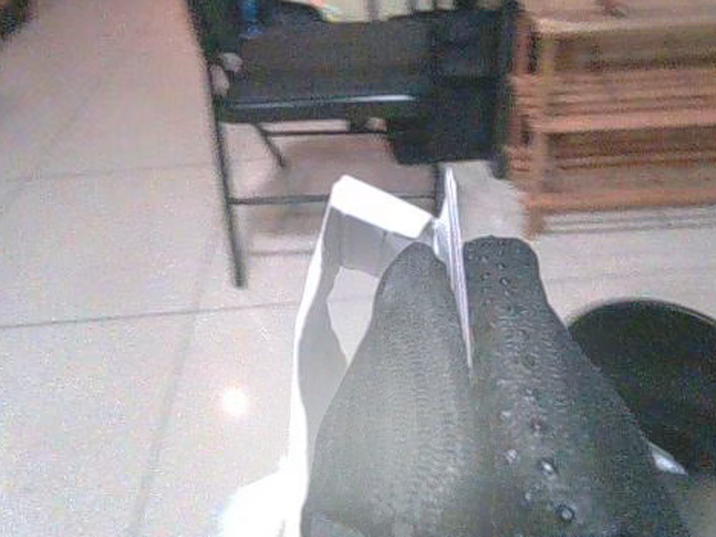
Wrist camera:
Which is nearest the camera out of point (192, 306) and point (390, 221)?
point (390, 221)
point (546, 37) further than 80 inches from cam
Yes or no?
no
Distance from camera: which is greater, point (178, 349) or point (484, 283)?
point (178, 349)
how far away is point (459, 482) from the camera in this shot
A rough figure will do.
2 inches
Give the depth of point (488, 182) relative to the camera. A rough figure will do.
52 inches
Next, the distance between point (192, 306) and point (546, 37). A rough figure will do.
29 inches
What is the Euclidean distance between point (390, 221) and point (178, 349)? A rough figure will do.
39 inches
